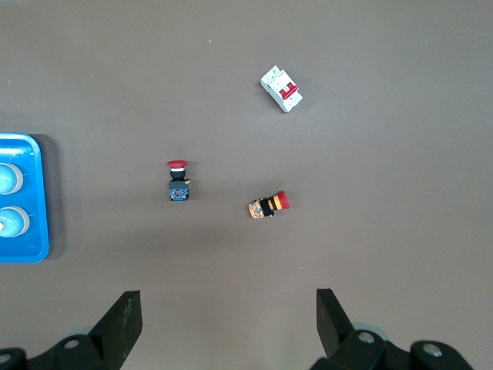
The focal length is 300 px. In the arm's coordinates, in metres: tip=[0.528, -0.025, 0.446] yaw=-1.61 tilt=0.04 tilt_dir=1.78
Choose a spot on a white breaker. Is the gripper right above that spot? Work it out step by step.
White breaker: pixel (276, 81)
Where the gripper would land: (248, 187)
Gap right in the image ≈ 0.052 m
Gap up in the image ≈ 0.196 m
Image right, in the arm's axes = (cos(yaw), sin(yaw)) = (cos(-1.61), sin(-1.61)) = (-0.039, -0.999)
Image up, in the arm's axes = (-sin(yaw), cos(yaw)) = (0.999, -0.039)
Move = gap right × image right + gap up × image up = 0.052 × (-0.039, -0.999) + 0.196 × (0.999, -0.039) = (0.194, -0.060) m
Target = tip + move = (0.528, -0.025) + (0.194, -0.060) = (0.722, -0.085) m
Length of the move = √(0.194² + (-0.060)²) = 0.203 m
Lined up (within 0.02 m)? 0.203 ≥ 0.02, so no
